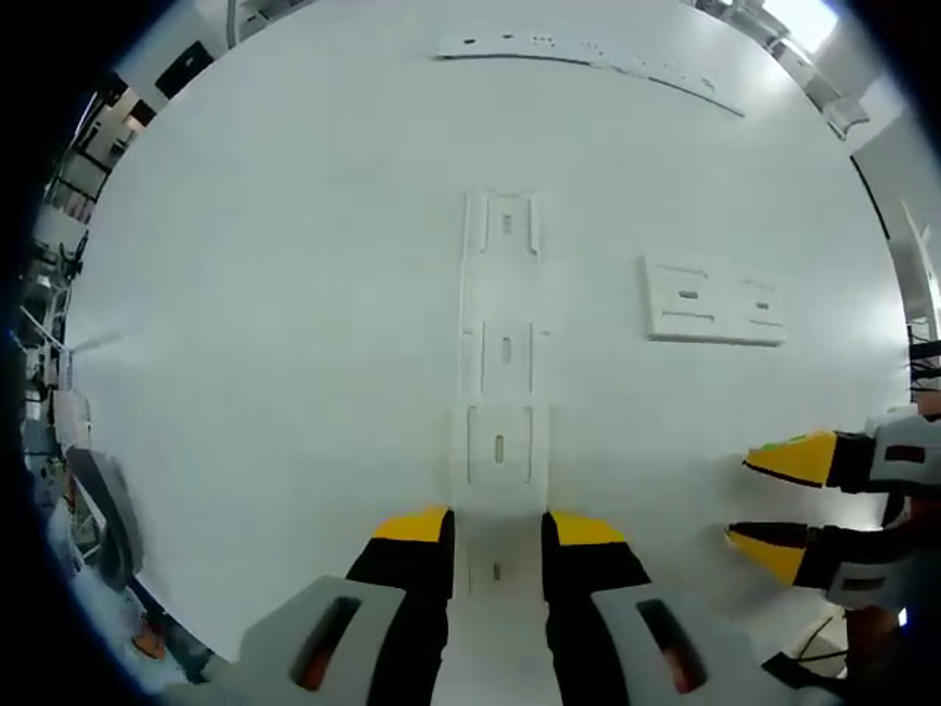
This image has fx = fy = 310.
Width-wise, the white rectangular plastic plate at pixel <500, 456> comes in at 4.0 cm.
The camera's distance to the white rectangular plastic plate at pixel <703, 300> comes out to 12.8 cm.
